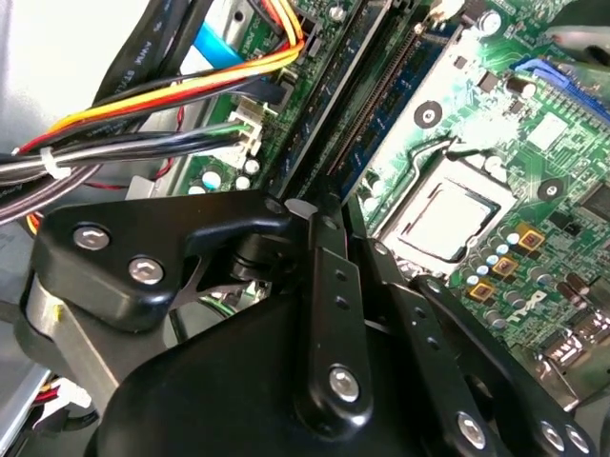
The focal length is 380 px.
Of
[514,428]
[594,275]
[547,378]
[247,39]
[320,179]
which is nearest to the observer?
[514,428]

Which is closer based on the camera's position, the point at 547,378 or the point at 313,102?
the point at 313,102

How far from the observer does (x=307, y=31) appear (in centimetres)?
12.4

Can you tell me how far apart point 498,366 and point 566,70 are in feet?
0.346

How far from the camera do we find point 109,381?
2.49 inches

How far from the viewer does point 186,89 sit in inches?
4.00

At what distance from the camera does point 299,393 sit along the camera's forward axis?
6.5cm

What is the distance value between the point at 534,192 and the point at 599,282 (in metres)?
0.078

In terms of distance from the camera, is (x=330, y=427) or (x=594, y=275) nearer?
(x=330, y=427)

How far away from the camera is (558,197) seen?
18.1cm

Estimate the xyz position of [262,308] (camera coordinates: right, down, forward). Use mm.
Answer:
(-9, 19, 84)

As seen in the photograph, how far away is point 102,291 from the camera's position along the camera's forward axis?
67 millimetres

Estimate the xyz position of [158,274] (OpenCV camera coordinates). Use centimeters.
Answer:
(-2.8, 1.0, 7.3)

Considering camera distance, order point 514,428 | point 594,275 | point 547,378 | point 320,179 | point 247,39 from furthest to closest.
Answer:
point 547,378 > point 594,275 > point 320,179 > point 247,39 > point 514,428

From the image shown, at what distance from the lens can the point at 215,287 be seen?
0.108 metres

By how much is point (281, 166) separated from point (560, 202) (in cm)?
13.8

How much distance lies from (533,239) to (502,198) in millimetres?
31

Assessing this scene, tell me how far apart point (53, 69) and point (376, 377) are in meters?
0.178

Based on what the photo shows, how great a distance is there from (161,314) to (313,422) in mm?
34

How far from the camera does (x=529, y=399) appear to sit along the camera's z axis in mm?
88

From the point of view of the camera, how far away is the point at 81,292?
69mm

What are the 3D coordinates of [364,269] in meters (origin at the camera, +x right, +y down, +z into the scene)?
(0.019, 0.014, 0.120)

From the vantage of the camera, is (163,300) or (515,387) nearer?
(163,300)
